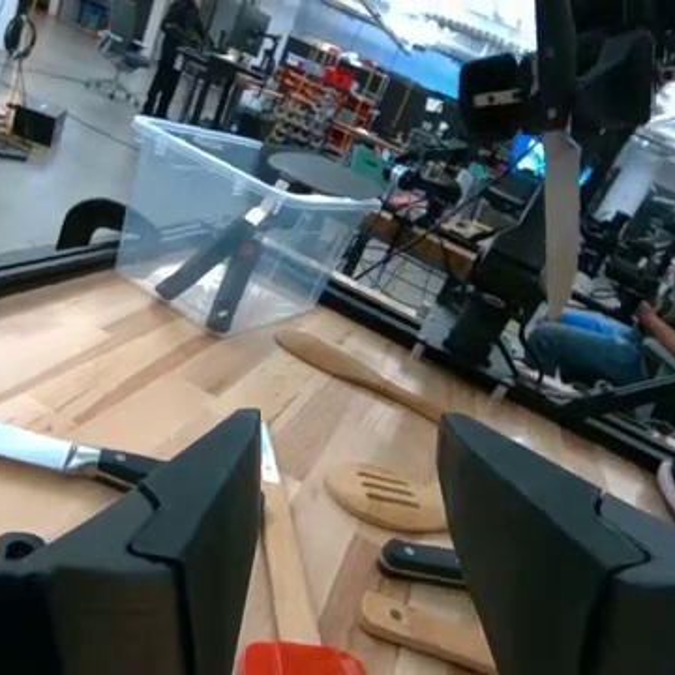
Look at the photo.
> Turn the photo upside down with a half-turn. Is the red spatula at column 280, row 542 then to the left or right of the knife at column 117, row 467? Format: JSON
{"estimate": "left"}
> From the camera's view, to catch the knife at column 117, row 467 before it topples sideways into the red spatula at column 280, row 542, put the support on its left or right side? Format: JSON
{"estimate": "right"}
